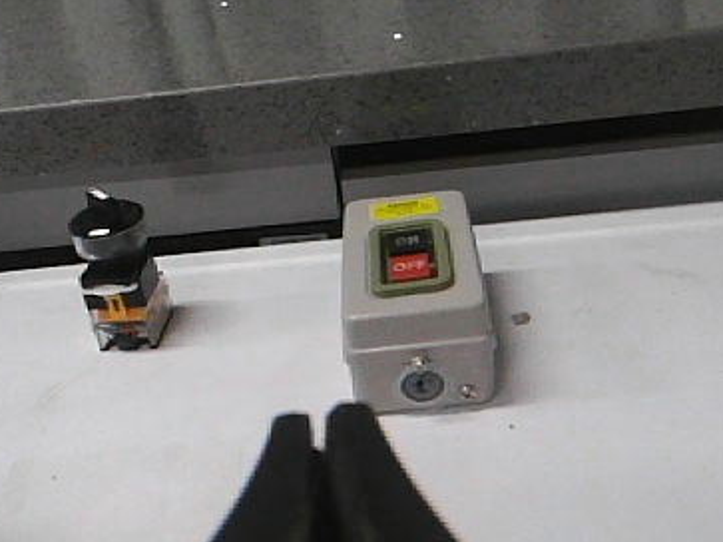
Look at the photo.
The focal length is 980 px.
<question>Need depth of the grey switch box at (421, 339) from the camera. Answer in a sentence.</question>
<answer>From where the picture was taken, the grey switch box at (421, 339) is about 37.5 cm away.</answer>
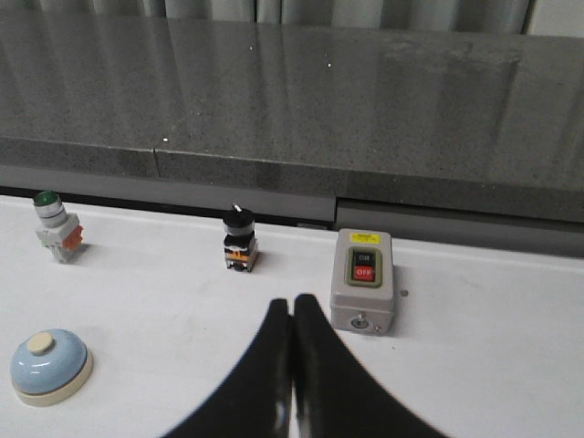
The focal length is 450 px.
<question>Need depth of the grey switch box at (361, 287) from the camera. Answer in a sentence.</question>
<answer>From where the picture was taken, the grey switch box at (361, 287) is about 41.7 cm away.</answer>
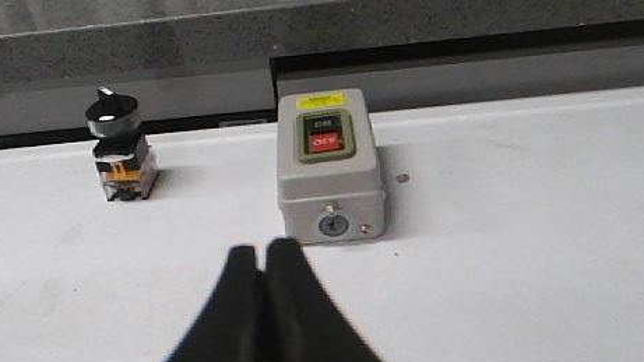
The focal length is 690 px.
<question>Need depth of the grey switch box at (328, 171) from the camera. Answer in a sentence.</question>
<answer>From where the picture was taken, the grey switch box at (328, 171) is about 37.2 cm away.</answer>
